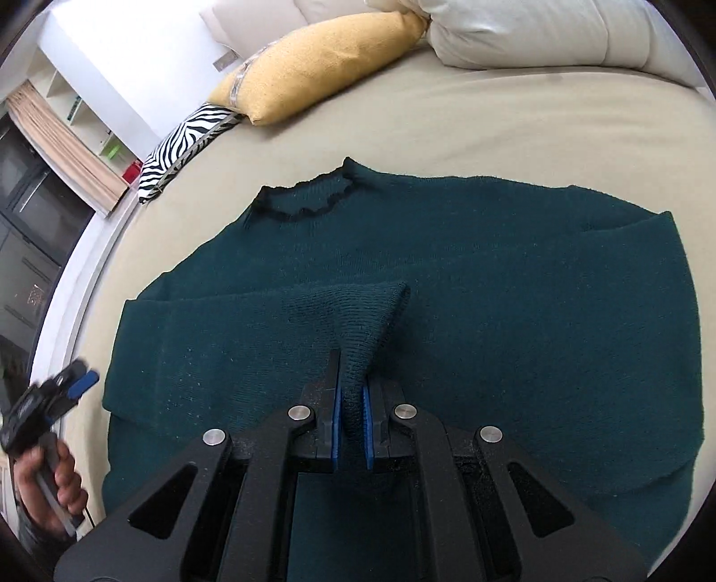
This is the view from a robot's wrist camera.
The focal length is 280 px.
How much more distant from the viewpoint is the sweater near (x=492, y=278) than the spot at pixel (x=368, y=391)?
around 24 mm
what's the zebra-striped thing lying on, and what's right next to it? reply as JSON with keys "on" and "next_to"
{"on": "beige sofa", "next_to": "yellow cushion"}
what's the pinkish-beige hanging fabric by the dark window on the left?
a curtain
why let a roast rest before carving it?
Resting lets the juices settle back into the meat so fewer run out when you cut it.
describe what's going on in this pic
A black gripper is pinching a fold of a dark green garment laid out on a beige surface with cushions behind it, while a hand holds another gripper device at the left edge.
